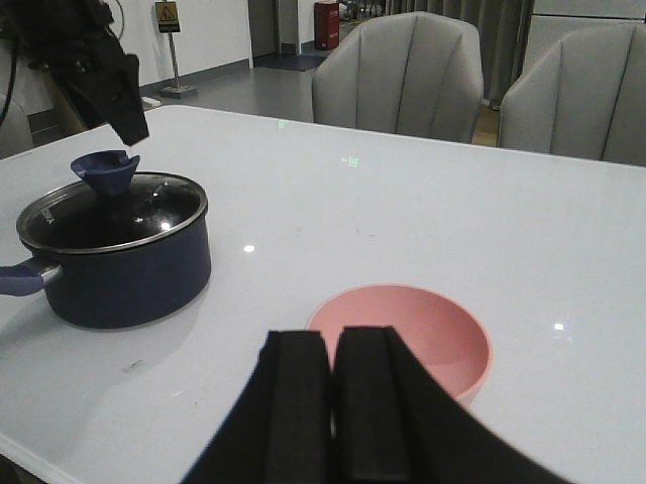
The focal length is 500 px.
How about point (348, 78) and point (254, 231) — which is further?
point (348, 78)

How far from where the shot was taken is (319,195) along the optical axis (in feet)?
2.38

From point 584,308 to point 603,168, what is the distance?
0.41 metres

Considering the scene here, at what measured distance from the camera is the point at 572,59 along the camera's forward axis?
117.3cm

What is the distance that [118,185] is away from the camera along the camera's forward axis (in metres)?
0.46

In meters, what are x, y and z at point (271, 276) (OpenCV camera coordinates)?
(-0.053, 0.051, 0.539)

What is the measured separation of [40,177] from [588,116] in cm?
116.8

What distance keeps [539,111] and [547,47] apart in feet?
0.50

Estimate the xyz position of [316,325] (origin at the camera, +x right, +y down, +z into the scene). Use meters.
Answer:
(-0.003, 0.074, 0.389)

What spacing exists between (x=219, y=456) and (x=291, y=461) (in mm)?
10

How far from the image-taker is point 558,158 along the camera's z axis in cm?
84.5

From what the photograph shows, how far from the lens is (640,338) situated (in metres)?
0.45

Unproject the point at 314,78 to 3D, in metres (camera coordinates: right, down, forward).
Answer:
(-0.017, -0.436, 1.425)

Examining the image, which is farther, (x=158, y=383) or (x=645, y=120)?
(x=645, y=120)

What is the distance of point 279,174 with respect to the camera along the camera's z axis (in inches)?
31.45

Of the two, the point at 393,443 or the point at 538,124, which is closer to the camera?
the point at 393,443

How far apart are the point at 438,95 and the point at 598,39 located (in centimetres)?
38.0

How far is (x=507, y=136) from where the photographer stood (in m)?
1.20

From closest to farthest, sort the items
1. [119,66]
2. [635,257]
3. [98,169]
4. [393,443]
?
[393,443], [119,66], [98,169], [635,257]

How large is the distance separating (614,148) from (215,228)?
101.5 centimetres

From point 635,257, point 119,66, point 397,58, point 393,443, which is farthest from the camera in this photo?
point 397,58

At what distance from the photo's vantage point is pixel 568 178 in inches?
30.35

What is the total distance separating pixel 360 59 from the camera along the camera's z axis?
1.43 m
